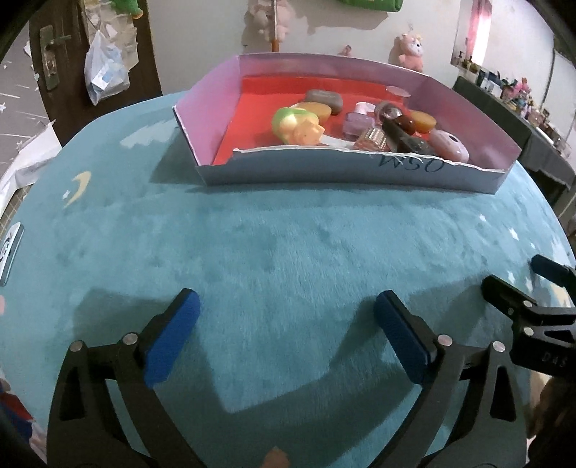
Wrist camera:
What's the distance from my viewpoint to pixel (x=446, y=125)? Roughly 24.1 centimetres
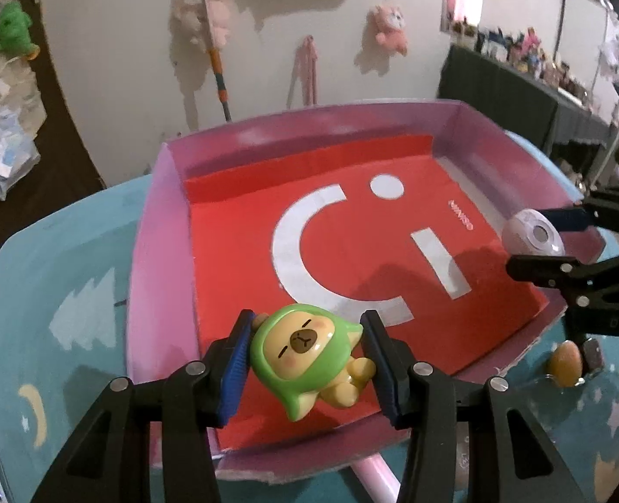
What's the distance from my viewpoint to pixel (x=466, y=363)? Roughly 13.9 centimetres
